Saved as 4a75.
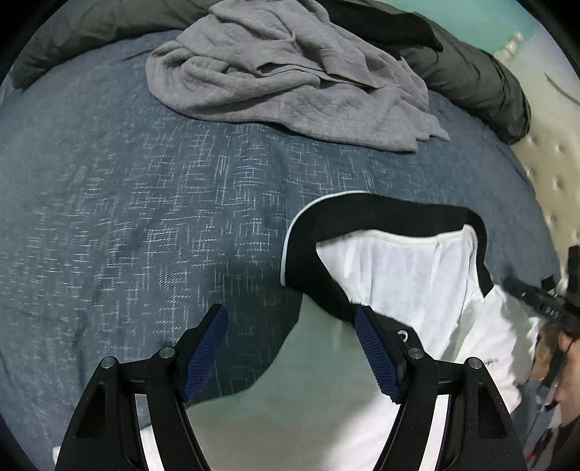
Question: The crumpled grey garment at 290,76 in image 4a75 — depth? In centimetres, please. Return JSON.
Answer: {"answer_cm": 18.6}

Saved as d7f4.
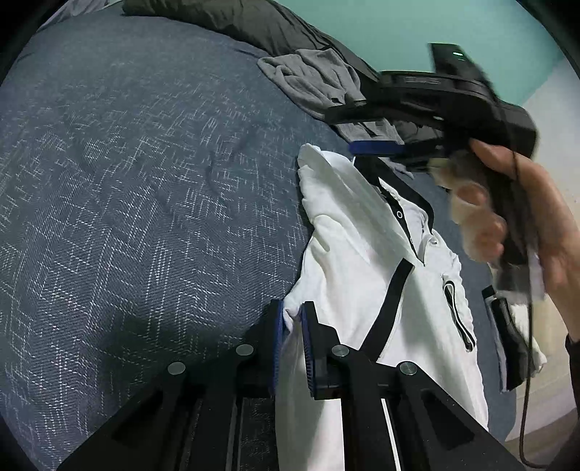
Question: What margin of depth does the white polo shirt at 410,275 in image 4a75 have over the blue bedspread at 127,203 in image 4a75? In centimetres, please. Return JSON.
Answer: {"answer_cm": 3.6}

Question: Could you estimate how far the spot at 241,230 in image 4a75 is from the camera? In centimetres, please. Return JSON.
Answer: {"answer_cm": 15.5}

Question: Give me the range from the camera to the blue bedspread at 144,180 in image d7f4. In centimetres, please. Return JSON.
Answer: {"answer_cm": 11.4}

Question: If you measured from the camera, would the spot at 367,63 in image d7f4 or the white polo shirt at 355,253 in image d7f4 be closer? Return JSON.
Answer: {"answer": "white polo shirt at 355,253 in image d7f4"}

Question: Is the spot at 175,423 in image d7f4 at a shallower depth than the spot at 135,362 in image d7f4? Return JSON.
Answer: {"answer": true}

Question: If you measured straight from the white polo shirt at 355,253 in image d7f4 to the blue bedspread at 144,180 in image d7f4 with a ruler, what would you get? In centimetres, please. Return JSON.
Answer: {"answer_cm": 16.4}

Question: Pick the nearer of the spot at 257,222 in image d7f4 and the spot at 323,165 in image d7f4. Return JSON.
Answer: {"answer": "spot at 257,222 in image d7f4"}

